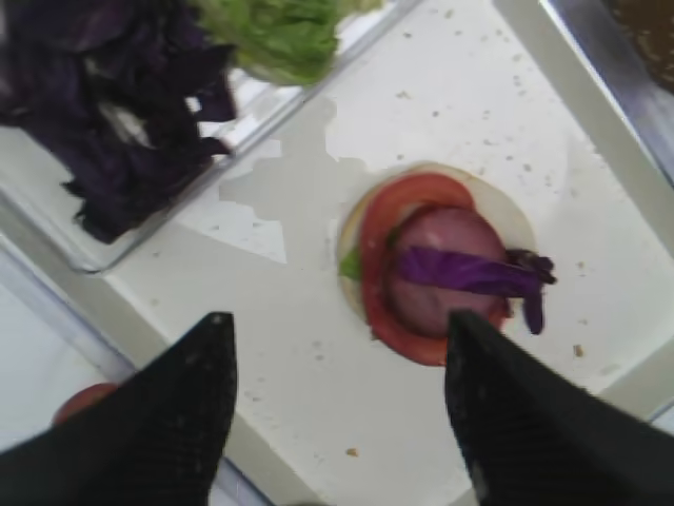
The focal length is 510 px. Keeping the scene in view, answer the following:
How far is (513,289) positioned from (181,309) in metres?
0.162

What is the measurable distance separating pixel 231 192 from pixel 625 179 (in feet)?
0.652

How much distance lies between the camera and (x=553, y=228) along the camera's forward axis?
27.0 centimetres

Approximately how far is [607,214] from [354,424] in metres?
0.175

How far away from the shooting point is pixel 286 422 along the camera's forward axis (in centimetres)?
28.2

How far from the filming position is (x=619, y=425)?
0.071 metres

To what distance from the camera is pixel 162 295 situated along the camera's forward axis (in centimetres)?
26.2

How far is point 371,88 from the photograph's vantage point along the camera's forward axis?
248 millimetres

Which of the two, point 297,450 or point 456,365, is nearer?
point 456,365

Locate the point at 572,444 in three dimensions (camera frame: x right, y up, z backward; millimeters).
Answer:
(29, -27, -65)

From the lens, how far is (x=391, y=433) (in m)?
0.288

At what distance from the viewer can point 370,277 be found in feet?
0.781

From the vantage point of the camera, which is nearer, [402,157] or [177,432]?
[177,432]

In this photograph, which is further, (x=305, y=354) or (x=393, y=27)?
(x=305, y=354)

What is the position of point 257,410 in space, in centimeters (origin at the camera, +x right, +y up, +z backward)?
(-4.4, -9.8, -28.0)

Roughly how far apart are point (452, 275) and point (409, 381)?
3.42 inches

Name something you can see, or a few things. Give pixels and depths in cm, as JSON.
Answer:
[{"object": "meat patty", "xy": [424, 299], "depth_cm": 23.2}]

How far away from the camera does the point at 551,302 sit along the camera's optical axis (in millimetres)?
278
